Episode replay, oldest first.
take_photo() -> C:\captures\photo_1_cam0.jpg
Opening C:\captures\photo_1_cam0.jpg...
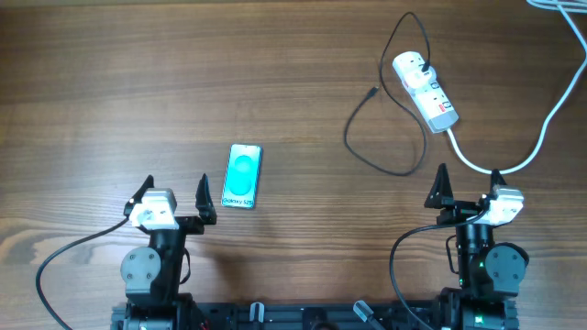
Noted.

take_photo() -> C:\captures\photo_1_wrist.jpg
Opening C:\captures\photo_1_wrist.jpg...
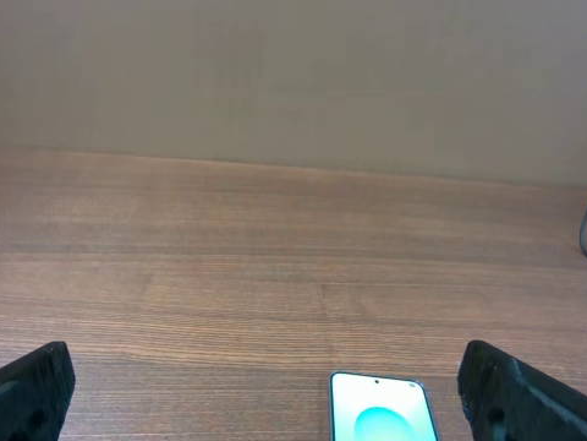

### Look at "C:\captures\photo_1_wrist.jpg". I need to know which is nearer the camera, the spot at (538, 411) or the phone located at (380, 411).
the spot at (538, 411)

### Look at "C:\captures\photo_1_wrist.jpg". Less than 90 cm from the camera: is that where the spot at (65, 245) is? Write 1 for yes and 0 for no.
1

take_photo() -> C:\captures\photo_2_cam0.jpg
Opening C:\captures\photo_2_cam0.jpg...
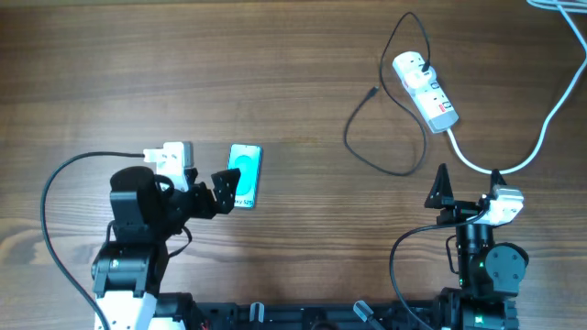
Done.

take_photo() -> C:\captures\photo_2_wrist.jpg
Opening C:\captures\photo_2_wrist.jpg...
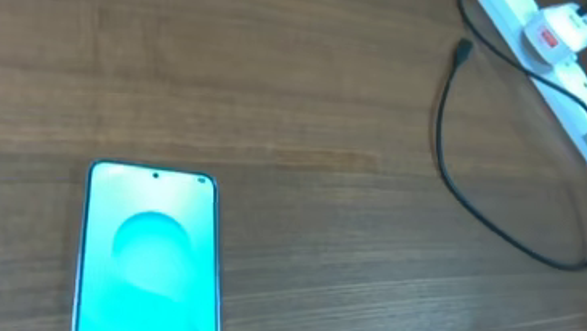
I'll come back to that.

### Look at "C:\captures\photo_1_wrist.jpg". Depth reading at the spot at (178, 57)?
approximately 53.3 cm

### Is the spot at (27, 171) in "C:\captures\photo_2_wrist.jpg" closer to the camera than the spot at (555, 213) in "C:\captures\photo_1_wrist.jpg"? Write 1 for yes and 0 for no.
1

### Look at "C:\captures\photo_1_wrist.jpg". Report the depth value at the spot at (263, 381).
approximately 28.9 cm

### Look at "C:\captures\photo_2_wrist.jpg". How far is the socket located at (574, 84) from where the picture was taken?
approximately 51.0 cm

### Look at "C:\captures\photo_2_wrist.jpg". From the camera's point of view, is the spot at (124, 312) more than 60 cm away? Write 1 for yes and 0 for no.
0

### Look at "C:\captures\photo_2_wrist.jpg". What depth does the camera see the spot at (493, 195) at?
approximately 42.0 cm

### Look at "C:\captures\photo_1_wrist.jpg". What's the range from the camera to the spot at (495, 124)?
approximately 62.7 cm

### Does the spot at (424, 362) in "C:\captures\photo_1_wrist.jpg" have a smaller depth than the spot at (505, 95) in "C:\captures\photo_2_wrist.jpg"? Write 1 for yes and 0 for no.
1

